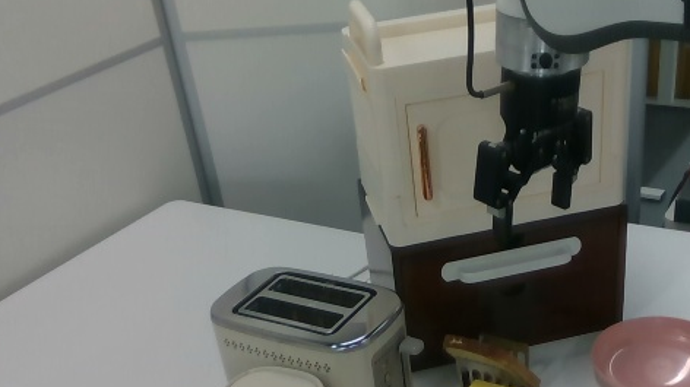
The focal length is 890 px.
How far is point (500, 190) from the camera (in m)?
0.86
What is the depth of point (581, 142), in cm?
92.3
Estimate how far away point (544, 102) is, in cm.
82.6
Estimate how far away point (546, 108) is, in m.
0.83
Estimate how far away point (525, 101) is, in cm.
82.9
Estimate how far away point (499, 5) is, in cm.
80.2
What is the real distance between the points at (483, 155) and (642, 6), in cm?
24.9
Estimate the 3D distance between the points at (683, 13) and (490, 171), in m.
0.27
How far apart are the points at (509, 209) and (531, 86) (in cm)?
12.4
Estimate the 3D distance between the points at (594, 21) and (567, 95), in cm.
17.8
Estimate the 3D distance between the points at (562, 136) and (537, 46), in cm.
12.5
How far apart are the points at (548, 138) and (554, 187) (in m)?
0.09
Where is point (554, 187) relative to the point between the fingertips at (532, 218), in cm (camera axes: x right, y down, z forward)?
2.6, -3.5, 1.8
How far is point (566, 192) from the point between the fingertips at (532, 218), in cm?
4.7
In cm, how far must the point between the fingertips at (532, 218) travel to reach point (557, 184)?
4.8
